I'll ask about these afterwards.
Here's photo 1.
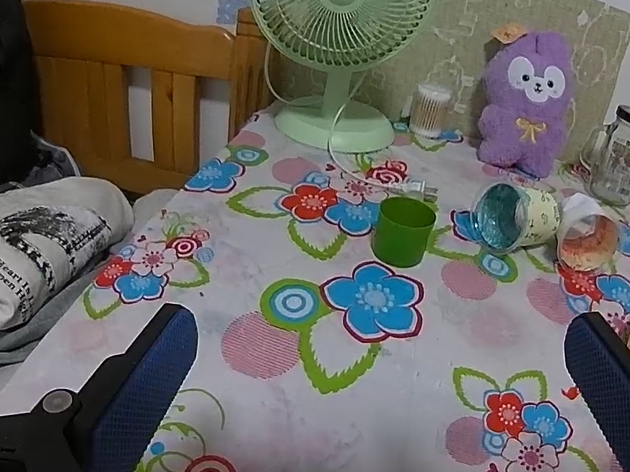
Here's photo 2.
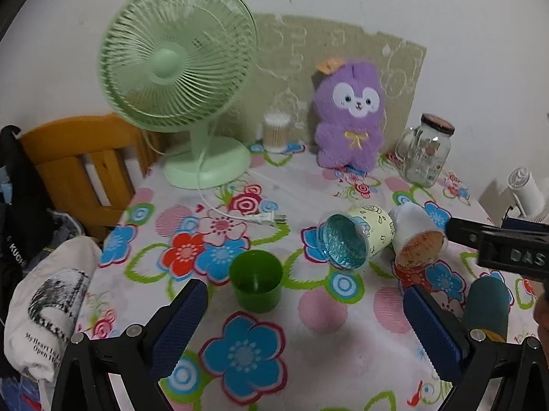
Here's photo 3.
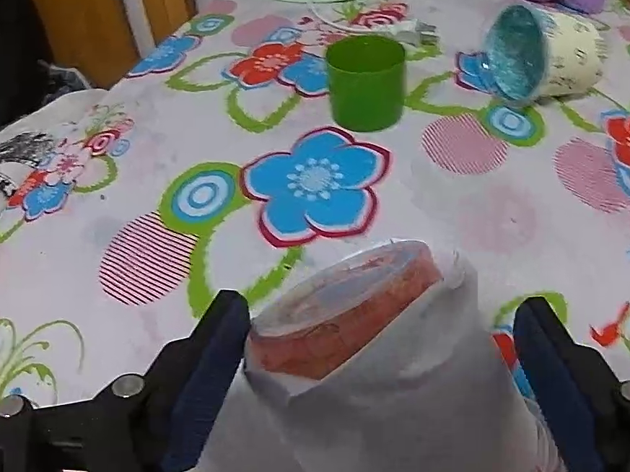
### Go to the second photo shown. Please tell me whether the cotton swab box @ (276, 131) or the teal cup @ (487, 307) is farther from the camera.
It's the cotton swab box.

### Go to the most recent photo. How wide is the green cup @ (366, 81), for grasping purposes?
Around 48 mm across.

